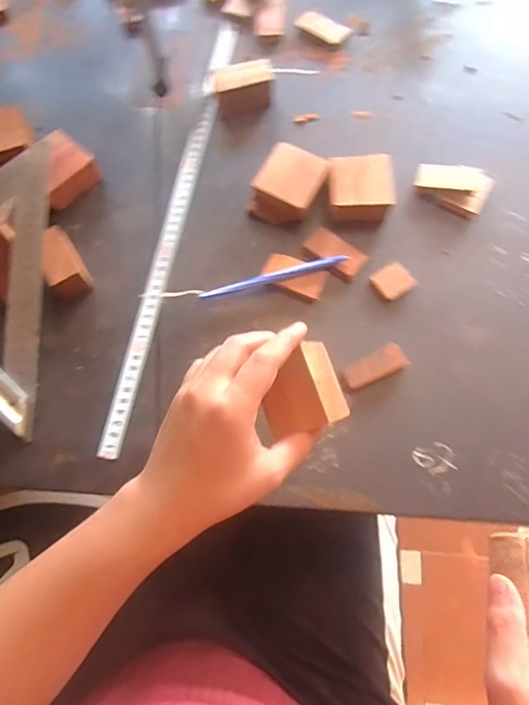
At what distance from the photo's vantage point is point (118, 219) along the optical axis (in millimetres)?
489

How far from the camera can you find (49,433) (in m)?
0.422

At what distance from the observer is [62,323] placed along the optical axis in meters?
0.451

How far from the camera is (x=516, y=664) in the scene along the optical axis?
11.71 inches

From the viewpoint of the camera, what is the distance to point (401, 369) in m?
0.425

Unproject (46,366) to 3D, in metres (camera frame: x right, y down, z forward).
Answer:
(-0.193, 0.013, 0.438)

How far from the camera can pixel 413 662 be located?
3.576 ft

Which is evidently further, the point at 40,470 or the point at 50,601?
the point at 40,470

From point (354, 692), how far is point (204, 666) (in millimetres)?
135

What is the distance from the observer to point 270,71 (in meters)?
0.518

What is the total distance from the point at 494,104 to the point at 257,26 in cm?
27.5

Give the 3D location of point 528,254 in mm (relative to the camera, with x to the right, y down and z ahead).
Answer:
(247, -91, 463)

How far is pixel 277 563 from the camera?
52.7 cm

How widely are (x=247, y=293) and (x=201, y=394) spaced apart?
0.170 meters

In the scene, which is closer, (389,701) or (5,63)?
(389,701)

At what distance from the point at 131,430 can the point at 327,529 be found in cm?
24.3

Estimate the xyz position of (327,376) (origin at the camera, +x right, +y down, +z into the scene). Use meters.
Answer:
(0.045, 0.017, 0.353)

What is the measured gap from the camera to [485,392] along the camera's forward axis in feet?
1.391

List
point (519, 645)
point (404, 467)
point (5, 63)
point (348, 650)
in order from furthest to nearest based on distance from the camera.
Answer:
point (5, 63)
point (348, 650)
point (404, 467)
point (519, 645)

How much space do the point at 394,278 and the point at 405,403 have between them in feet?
0.375

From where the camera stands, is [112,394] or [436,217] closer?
[112,394]

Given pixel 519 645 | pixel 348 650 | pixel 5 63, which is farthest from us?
pixel 5 63

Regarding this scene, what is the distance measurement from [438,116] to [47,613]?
0.563 meters
